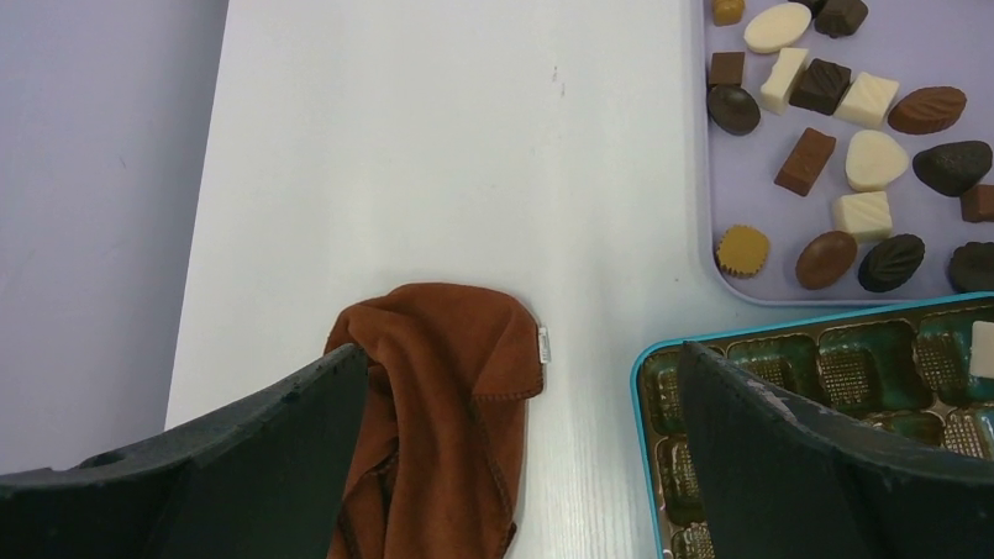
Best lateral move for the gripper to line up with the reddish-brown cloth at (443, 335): left.
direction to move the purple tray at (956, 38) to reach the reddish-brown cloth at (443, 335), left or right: left
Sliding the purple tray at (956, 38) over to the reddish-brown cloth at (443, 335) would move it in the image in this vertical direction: down.
